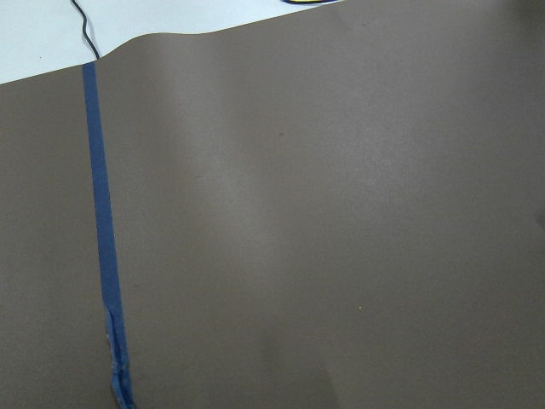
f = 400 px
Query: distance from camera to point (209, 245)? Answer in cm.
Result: 22.9 centimetres
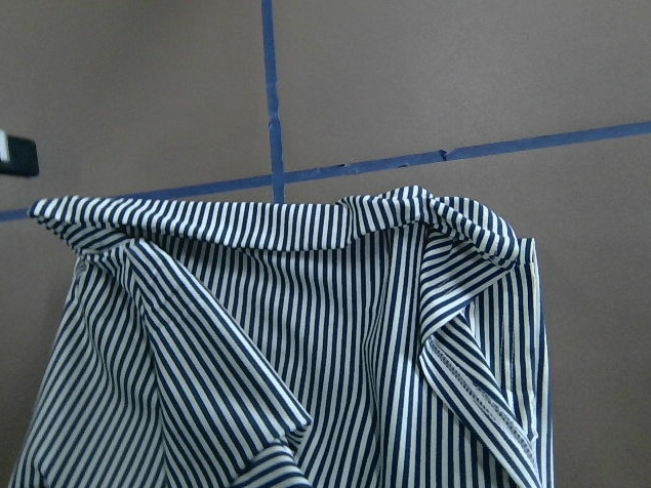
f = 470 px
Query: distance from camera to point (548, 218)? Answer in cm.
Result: 32.9 centimetres
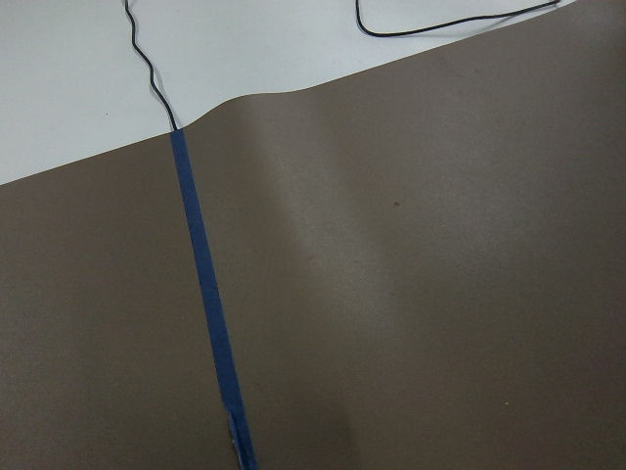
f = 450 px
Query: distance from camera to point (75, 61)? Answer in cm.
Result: 54.4 centimetres
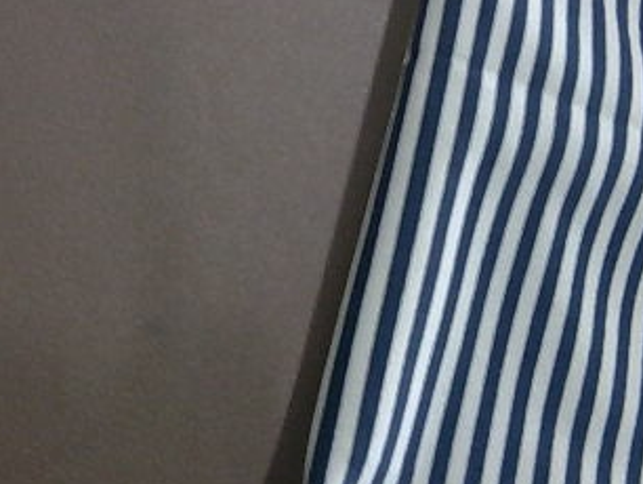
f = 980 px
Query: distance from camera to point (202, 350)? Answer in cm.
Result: 15.9 centimetres
